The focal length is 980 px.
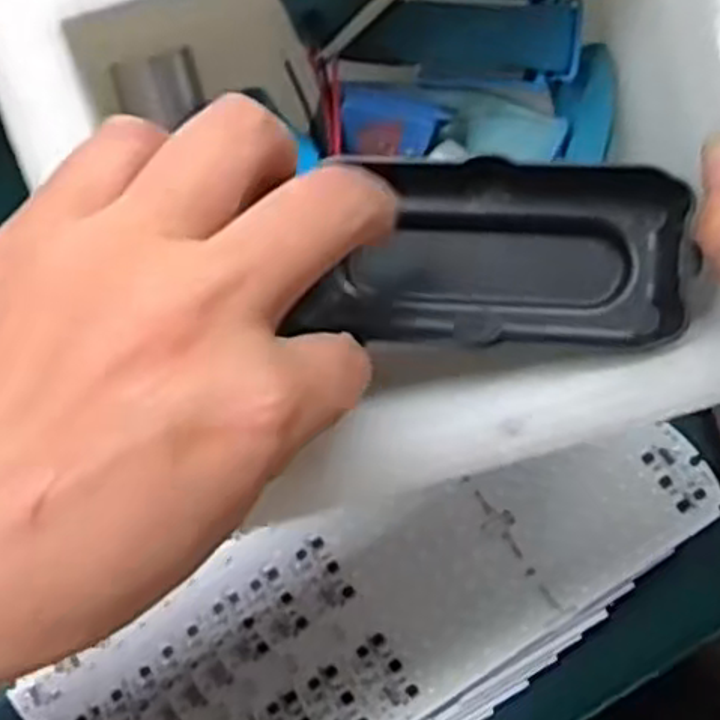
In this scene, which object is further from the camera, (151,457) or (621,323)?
(621,323)

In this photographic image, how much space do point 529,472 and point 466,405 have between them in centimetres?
18.3

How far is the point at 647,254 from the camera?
28.4cm

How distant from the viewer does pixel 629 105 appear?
0.983 ft

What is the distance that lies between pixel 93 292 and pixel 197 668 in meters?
0.288

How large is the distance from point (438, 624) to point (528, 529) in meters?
0.058

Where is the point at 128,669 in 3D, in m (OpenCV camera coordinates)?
(-0.105, 0.141, 0.440)

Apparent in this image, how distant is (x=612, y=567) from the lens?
0.435 meters

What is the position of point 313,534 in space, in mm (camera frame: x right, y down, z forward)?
(-21, 79, 441)

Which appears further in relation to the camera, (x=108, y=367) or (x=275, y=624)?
(x=275, y=624)

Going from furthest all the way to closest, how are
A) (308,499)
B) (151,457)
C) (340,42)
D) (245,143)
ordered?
(340,42) > (308,499) > (245,143) > (151,457)

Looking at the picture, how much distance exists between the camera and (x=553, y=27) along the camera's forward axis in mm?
299

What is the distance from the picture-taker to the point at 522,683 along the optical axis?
0.445m

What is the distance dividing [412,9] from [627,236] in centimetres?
9.5

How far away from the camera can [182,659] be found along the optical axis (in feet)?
1.435

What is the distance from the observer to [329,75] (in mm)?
294

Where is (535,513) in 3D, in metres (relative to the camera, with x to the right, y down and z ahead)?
(0.079, 0.069, 0.441)

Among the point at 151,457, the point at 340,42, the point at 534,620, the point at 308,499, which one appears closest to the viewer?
the point at 151,457

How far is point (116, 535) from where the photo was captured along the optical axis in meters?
0.189

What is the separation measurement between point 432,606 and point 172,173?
283mm

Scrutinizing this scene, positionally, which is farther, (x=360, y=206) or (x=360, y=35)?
(x=360, y=35)

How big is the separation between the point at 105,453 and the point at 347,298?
0.120m

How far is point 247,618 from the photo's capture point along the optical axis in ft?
1.434
